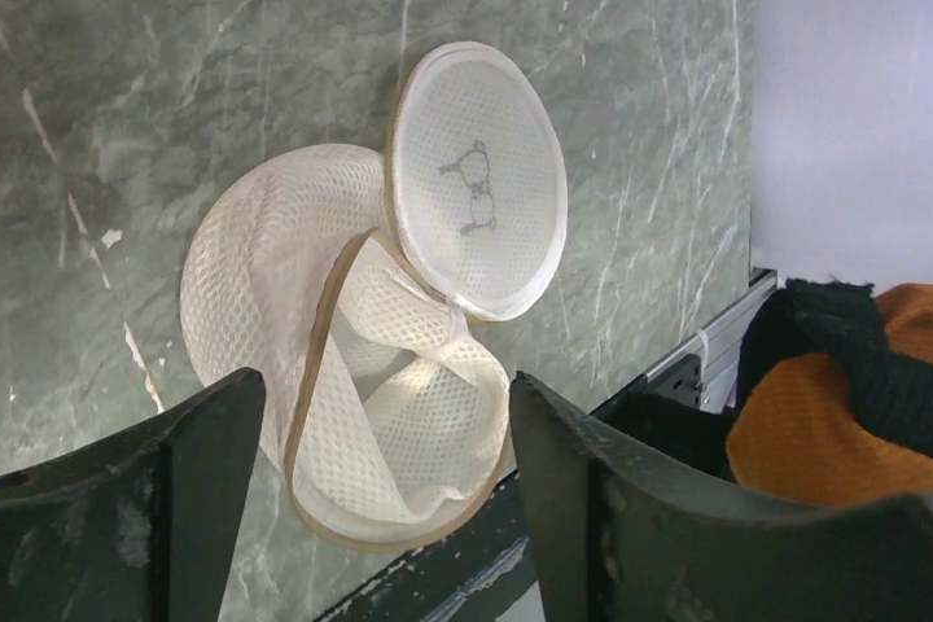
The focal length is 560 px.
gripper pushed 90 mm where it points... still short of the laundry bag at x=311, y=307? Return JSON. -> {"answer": false}
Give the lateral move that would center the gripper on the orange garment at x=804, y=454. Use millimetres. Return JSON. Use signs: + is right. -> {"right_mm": 99}
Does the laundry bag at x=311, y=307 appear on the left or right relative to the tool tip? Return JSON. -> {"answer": "left"}
